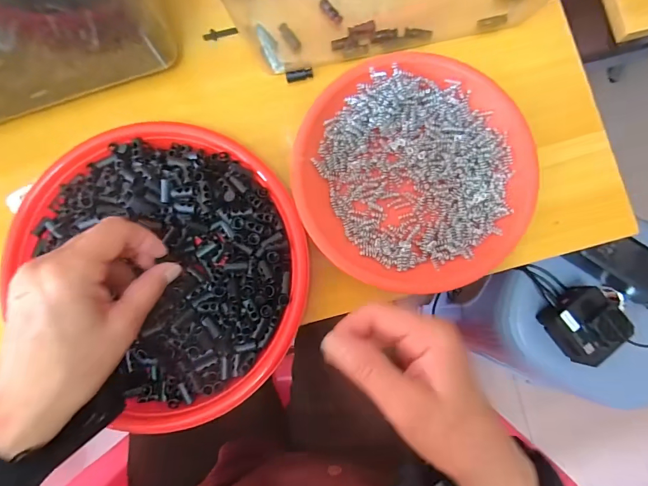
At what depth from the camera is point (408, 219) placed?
32.6 cm

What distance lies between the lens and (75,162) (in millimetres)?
318

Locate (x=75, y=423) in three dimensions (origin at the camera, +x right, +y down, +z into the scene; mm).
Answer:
(-158, 115, 242)

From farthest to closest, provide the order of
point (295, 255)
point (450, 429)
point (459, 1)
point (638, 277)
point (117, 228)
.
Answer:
point (638, 277), point (459, 1), point (295, 255), point (117, 228), point (450, 429)

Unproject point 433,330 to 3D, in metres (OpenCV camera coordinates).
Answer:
(0.064, 0.050, 0.221)

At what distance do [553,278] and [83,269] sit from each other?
1.774ft

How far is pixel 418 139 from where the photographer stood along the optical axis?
329mm

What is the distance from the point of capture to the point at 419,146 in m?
0.326

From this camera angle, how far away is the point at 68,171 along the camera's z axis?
1.042 ft

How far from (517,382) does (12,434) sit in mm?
846

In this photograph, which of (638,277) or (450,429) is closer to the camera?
(450,429)

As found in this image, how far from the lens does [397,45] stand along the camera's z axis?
34.2 cm

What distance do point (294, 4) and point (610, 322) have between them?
1.649ft

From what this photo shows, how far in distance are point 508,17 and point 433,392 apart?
12.95 inches

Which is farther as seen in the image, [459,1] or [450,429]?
[459,1]

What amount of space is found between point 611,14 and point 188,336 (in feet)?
1.564

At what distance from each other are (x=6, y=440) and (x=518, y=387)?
2.785ft

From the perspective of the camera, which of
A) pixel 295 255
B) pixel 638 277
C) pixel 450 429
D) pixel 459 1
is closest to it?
pixel 450 429

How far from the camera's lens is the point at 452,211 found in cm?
32.1

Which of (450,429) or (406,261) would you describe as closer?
(450,429)

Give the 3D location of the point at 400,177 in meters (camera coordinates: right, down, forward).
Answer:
(0.066, -0.057, 0.327)

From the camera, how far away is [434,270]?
306 mm

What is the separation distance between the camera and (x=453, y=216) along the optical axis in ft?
1.052
